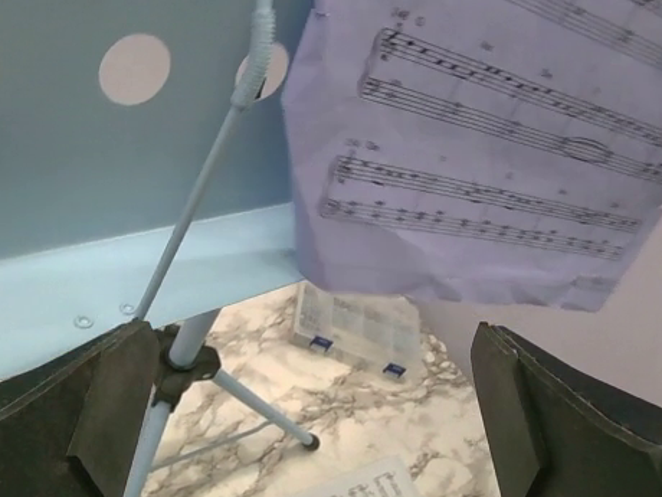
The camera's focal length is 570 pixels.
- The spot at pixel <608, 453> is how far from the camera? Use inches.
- 3.0 in
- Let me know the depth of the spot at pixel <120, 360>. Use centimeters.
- 12.5 cm
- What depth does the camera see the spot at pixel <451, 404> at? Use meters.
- 0.864 m
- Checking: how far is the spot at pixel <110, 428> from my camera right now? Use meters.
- 0.120 m
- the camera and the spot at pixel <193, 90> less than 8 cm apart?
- no
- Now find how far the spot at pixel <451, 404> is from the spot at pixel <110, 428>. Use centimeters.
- 80.6 cm
